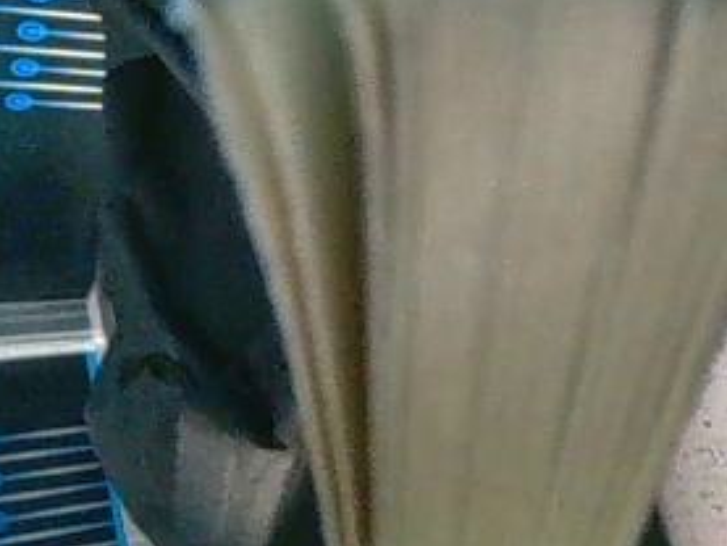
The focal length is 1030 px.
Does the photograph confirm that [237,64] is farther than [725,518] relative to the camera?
No

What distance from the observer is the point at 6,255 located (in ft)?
2.95

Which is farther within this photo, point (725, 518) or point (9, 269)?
point (9, 269)

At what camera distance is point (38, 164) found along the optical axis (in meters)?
0.79

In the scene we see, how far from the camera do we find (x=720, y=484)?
266 mm

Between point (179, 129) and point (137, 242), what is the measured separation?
0.05 meters

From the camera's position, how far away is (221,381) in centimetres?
36.1

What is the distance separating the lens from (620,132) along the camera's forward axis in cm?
4.6

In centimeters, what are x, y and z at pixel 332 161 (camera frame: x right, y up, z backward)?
(-0.1, 0.5, -4.8)

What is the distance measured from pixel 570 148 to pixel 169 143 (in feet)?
1.19

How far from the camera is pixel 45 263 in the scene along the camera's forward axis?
921mm

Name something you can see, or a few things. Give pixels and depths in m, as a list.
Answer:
- blue book [518, 213]: 0.047 m

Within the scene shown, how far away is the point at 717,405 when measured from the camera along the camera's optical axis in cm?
26.6

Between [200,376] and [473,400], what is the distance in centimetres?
32.2

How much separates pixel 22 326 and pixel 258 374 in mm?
680

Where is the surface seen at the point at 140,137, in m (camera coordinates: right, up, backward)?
(-0.086, 0.052, -0.404)

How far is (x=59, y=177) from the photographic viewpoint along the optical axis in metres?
0.81
